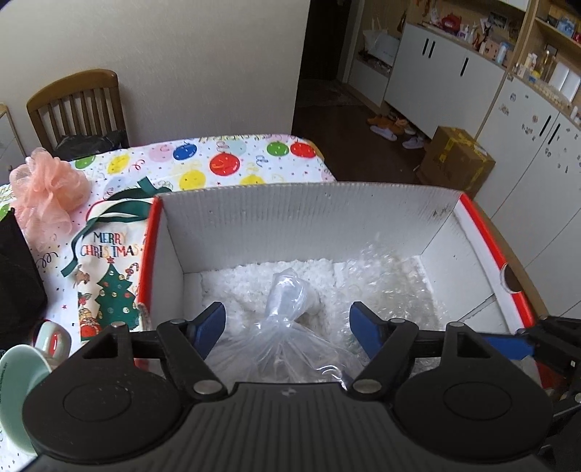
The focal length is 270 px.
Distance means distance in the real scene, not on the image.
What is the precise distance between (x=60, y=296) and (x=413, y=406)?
1.091 feet

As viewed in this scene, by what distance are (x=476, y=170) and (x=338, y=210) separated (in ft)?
5.040

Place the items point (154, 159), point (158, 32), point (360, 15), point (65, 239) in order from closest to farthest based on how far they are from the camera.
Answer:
1. point (65, 239)
2. point (154, 159)
3. point (158, 32)
4. point (360, 15)

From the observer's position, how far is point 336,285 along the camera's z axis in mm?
266

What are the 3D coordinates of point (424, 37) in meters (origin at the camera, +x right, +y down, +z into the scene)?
(1.028, -1.537, 1.415)

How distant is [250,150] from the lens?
39.8 centimetres

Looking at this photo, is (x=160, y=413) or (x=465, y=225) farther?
(x=465, y=225)

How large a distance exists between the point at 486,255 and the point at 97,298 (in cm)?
36.1

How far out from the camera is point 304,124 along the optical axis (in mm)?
1936

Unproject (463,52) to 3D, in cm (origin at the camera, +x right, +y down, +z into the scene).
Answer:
(116.3, -125.5, 118.1)

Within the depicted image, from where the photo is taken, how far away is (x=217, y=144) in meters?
0.400

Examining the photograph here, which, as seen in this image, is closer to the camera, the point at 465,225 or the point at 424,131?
the point at 465,225

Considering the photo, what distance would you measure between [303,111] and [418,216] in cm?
211.4

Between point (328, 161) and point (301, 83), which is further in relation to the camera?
point (301, 83)

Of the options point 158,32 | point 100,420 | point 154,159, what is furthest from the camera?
point 158,32

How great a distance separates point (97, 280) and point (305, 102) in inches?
92.74

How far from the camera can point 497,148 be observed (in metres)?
1.226

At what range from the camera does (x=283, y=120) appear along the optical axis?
1189mm

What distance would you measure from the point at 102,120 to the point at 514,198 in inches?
84.24

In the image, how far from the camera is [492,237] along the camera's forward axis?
7.67 inches

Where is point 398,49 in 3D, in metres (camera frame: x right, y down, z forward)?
(0.920, -1.595, 1.700)

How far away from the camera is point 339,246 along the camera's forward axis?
0.267 m

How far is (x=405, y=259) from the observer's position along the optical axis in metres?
0.304
